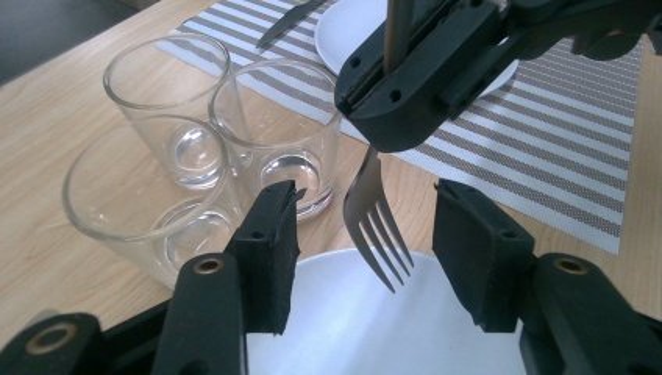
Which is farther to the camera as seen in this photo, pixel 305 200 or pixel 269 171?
pixel 305 200

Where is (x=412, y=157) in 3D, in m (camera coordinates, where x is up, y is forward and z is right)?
(0.024, 0.269, 0.066)

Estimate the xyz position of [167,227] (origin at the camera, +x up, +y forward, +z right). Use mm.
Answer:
(-17, 140, -68)

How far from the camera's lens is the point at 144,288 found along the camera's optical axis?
0.684 feet

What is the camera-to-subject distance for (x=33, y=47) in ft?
4.403

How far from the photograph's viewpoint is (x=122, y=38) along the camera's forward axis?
0.364 metres

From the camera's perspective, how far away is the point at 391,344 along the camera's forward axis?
0.603 ft

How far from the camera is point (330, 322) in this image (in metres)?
0.188

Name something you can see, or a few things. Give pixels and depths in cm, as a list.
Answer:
- fork (375, 213): 13.1 cm

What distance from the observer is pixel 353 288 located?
195mm

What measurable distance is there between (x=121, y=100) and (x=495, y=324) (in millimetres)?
203

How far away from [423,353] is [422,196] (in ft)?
0.356

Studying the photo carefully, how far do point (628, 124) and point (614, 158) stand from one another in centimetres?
5.0

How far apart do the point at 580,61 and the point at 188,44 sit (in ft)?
1.225

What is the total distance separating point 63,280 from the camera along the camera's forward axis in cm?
21.0

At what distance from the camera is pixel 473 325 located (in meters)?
0.182

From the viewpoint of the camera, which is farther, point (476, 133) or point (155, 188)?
point (476, 133)

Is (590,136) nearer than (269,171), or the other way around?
(269,171)
